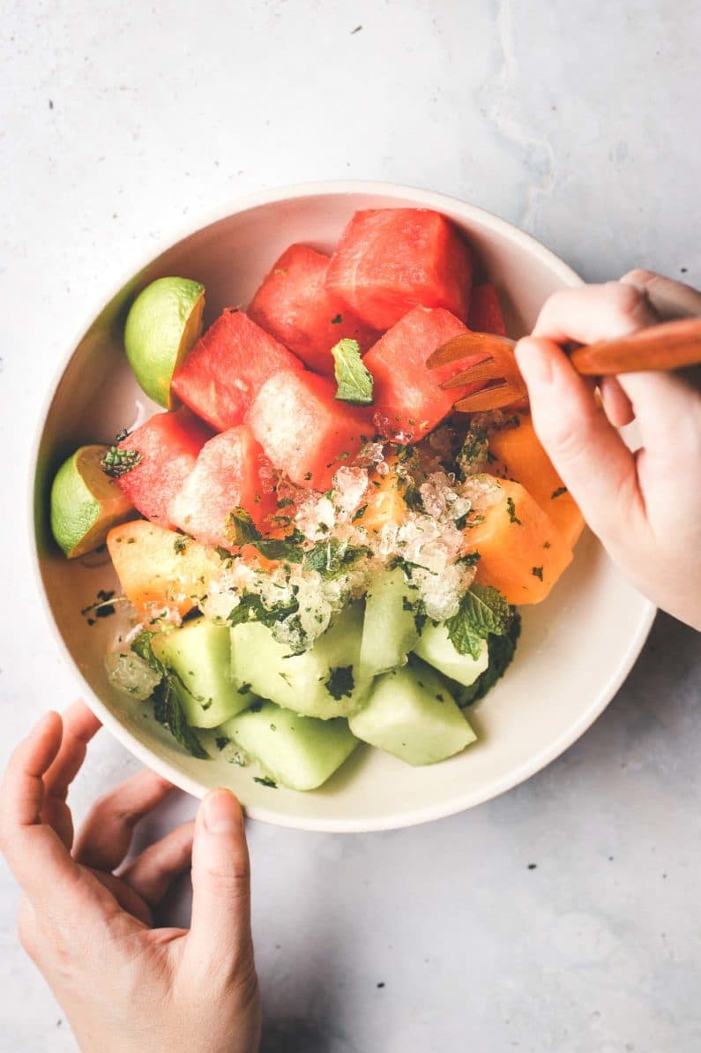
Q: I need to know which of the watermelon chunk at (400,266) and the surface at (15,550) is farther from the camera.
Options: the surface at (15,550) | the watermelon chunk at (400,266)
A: the surface at (15,550)
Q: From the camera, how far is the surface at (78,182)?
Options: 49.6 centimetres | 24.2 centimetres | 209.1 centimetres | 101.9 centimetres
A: 49.6 centimetres
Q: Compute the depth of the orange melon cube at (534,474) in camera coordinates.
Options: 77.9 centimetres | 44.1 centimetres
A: 44.1 centimetres
